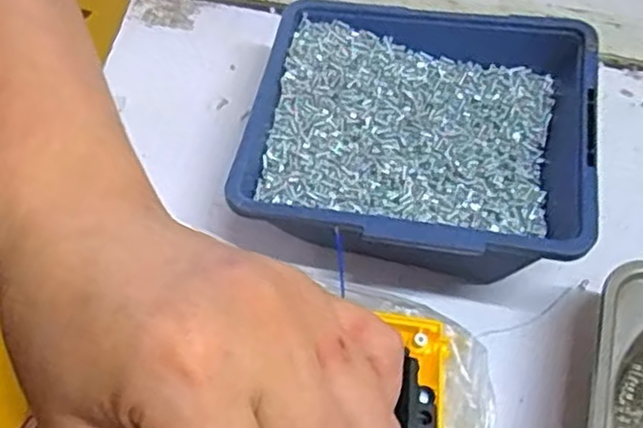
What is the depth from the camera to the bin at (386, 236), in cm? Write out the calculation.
Opposite edges: (226, 180), (598, 178)
Actual size across the view ~ 16.4 cm
Apparent size = sqrt((598 - 226)**2 + (180 - 178)**2) = 372 px
Focal length ~ 720 px
Distance = focal length * actual size / apparent size = 720 * 16.4 / 372 = 31.7 cm
